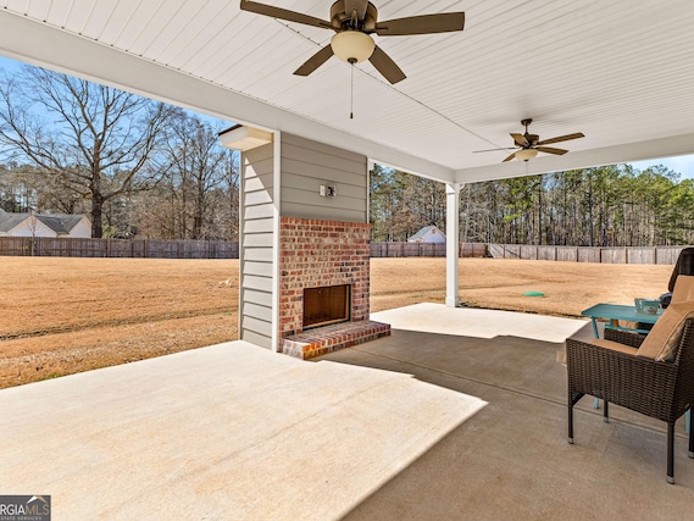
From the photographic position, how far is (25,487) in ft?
6.00

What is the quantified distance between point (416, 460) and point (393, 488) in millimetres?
289

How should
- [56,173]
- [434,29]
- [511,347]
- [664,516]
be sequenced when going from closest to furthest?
[664,516] < [434,29] < [511,347] < [56,173]

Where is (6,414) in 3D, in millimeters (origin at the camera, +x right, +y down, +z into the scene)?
(-2451, 1111, 2645)

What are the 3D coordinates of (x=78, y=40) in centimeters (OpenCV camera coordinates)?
(-212, -174, 287)

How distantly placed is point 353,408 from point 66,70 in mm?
3498

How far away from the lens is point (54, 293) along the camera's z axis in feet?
20.3

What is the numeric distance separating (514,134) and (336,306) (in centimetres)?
327

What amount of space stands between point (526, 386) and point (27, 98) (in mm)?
9226

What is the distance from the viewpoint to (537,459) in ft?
6.45

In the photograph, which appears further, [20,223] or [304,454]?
[20,223]

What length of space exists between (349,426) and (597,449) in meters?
1.55

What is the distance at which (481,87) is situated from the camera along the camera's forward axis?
3.52 metres

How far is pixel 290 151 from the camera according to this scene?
440cm

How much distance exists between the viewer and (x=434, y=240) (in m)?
22.7

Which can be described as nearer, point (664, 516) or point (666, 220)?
point (664, 516)

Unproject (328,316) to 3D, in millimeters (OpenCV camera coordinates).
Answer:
(-252, 813, 5066)

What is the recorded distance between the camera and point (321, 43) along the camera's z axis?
2.82 metres

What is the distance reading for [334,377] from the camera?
337 cm

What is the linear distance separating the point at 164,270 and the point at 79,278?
1.79 metres

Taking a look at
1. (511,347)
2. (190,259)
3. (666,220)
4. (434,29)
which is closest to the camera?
(434,29)

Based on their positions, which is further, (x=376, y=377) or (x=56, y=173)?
(x=56, y=173)

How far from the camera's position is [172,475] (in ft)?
6.30
